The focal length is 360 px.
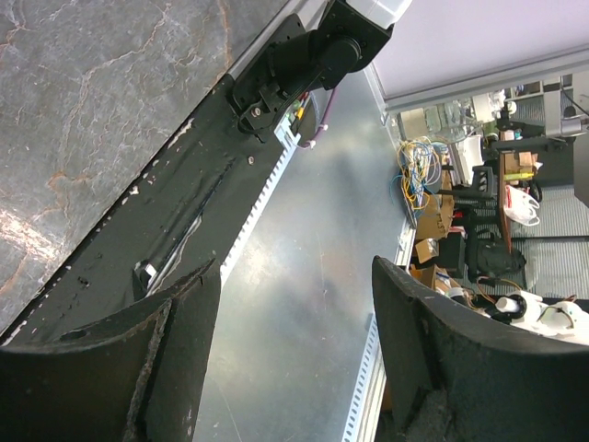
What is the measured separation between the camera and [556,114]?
76.7 cm

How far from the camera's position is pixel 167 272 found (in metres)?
0.301

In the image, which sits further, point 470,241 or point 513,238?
point 513,238

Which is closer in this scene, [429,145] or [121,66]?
[121,66]

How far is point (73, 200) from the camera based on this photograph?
0.246m

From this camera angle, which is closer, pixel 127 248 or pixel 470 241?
pixel 127 248

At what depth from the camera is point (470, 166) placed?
1.306 m

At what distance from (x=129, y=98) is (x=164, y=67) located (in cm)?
5.0

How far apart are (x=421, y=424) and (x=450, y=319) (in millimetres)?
29

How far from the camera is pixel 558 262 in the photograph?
4079mm

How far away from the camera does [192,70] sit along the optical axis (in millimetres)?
341

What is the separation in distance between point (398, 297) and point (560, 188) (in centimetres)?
496.6

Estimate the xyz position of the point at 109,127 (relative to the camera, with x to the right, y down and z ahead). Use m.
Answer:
(-0.144, -0.071, 0.270)

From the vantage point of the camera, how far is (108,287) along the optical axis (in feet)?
0.858

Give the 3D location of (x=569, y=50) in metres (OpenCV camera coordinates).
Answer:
(0.438, -0.280, 0.582)

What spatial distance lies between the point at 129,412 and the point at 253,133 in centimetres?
35.4

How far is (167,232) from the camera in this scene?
1.002 ft

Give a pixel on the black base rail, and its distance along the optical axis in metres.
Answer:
(185,222), 0.321 metres
